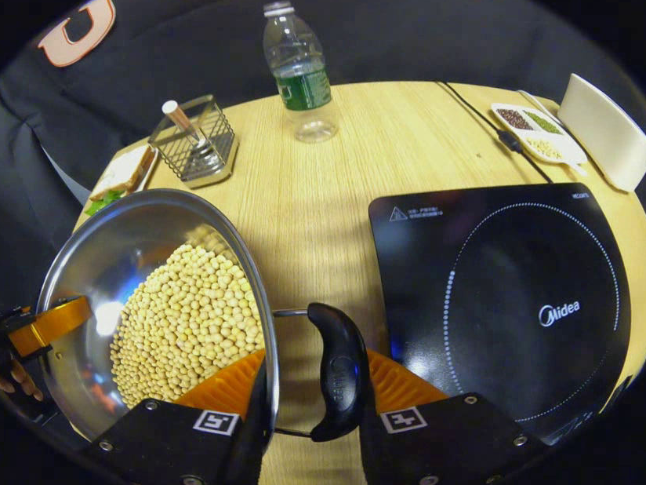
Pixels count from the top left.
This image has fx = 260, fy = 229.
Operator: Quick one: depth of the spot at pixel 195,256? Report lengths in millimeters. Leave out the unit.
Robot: 204
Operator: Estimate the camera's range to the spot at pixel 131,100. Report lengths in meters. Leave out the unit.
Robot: 0.338
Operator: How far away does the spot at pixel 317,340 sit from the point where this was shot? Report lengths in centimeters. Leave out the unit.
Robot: 18.2
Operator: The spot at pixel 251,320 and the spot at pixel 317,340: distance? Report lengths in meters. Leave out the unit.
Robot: 0.054
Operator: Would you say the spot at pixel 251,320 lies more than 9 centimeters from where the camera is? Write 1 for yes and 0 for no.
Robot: 1
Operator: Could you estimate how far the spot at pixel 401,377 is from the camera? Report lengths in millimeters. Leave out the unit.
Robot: 95
